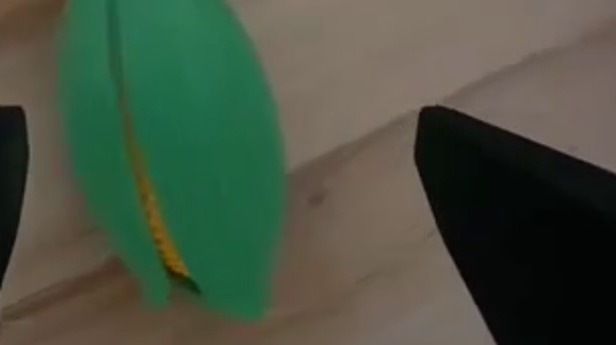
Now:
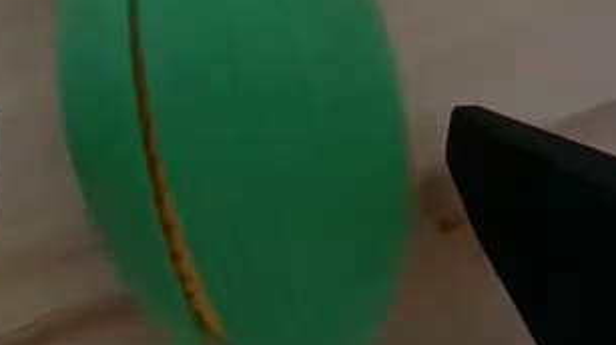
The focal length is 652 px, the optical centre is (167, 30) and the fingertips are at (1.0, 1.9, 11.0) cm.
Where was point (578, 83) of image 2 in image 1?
[393, 98]
